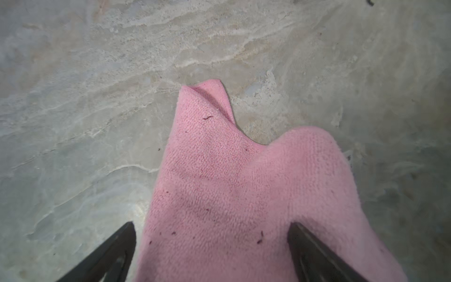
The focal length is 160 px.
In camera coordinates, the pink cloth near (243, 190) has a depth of 131 millimeters.
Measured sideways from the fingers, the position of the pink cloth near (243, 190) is 22 millimeters right.
